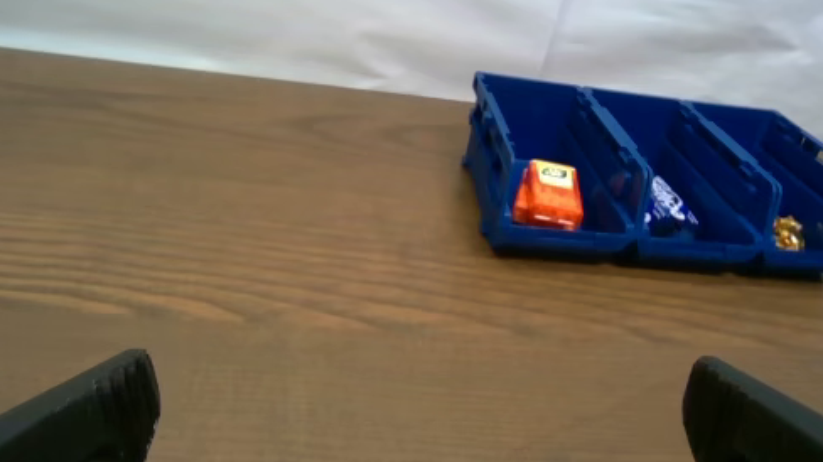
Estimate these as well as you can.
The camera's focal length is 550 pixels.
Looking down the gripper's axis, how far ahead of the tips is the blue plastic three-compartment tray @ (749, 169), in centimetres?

about 30.2 centimetres

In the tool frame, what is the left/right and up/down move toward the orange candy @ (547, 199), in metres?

right by 0.079 metres, down by 0.107 metres

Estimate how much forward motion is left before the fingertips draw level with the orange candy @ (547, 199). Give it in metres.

about 0.278 metres

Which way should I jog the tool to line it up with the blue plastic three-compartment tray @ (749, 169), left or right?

right

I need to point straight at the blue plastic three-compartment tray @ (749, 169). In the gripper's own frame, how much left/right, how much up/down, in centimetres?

right by 22.7 centimetres, down by 9.1 centimetres

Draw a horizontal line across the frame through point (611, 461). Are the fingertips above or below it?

above

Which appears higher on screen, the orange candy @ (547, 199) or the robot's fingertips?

the orange candy @ (547, 199)

